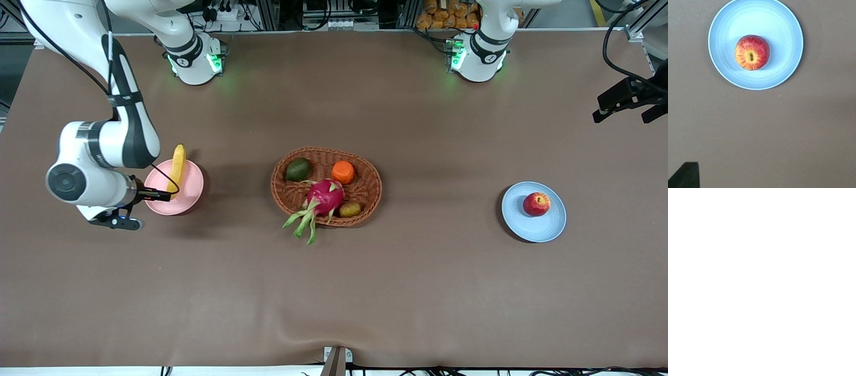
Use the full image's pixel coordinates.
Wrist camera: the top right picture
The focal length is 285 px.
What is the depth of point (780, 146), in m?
0.657
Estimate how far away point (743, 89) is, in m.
0.634
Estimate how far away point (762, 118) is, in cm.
64.5
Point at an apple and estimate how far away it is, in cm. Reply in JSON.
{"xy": [752, 52], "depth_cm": 55.8}
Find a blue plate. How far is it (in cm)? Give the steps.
Pixel: (781, 19)
Edges: (708, 42), (803, 42)
Apparent size = 803 − 708 = 95 px
Real size ≈ 20.0 cm
Distance = focal length × real size / apparent size = 285 × 20.0 / 95 = 60.0 cm
